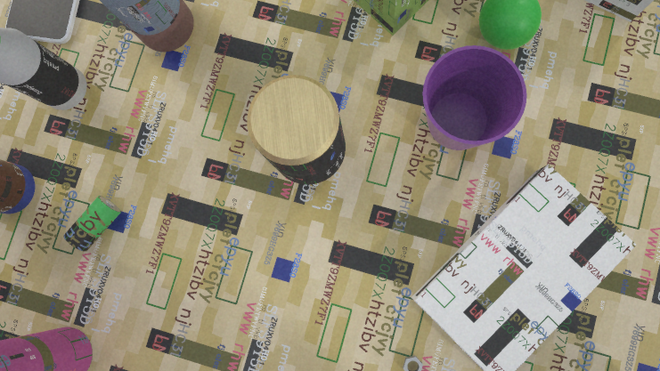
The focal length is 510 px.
How far does the nut at (417, 370) lie from the point of view of this shot in centimeters? No need to be exact. Number only. Answer: 47
what's the real distance the cup at (473, 97) to the point at (5, 149)
In centimeters, please. No need to be exact. Number only. Answer: 48
distance camera the point at (447, 3)
In centimeters, please. No need to be exact. Number only. Answer: 52
What distance is the point at (629, 99) from the camera at in centimeters? No need to be exact. Number only. Answer: 49
